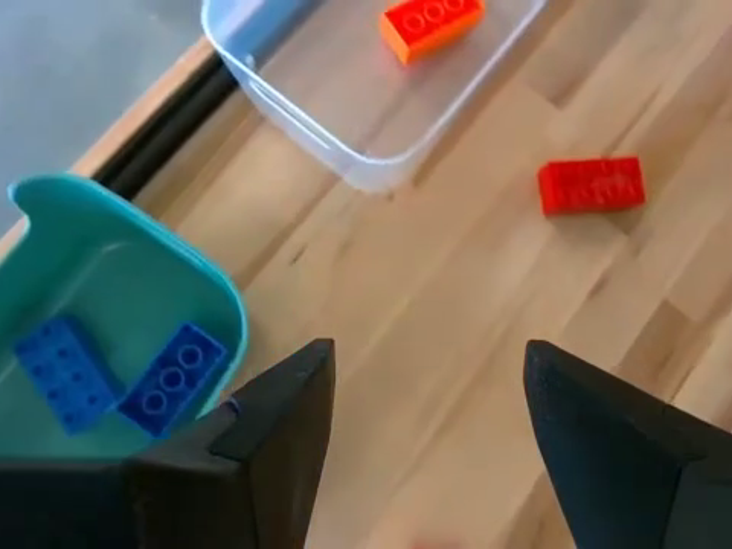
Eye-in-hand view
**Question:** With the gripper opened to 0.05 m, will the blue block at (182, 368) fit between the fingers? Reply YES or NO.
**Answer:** YES.

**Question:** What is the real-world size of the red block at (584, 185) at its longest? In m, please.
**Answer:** 0.068 m.

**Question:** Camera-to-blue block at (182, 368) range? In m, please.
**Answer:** 0.290 m.

